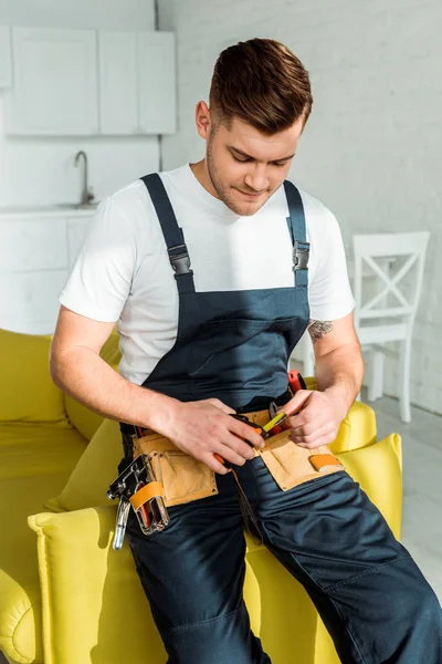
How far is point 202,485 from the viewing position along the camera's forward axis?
160cm

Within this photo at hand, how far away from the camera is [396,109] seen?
14.6 feet

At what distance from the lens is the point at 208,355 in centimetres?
169

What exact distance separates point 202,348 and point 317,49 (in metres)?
3.72

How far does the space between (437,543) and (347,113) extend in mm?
2650

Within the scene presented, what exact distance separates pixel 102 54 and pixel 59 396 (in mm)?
3956

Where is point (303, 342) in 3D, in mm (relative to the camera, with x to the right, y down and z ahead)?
(389, 50, 4246)

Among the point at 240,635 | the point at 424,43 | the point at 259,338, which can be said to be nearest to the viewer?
the point at 240,635

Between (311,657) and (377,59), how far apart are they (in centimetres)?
350

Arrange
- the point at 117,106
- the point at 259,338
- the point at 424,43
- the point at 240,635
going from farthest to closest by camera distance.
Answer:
the point at 117,106 > the point at 424,43 > the point at 259,338 > the point at 240,635

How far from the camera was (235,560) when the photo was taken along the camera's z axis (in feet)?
5.09

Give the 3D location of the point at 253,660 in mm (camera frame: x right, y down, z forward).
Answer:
(54, 541, 1483)

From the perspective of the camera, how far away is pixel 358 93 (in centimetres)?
471

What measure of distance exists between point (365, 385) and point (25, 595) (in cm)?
332

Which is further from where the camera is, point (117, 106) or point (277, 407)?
point (117, 106)

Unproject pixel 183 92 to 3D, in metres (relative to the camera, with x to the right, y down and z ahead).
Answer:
(-0.27, -1.72, 6.46)

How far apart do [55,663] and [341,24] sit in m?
3.99

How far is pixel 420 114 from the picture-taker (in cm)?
432

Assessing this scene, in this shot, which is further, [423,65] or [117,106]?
[117,106]

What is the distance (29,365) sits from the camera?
9.29 ft

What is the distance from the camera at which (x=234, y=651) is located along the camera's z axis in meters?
1.44

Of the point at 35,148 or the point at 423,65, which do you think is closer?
the point at 423,65

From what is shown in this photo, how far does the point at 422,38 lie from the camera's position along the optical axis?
4.24 meters
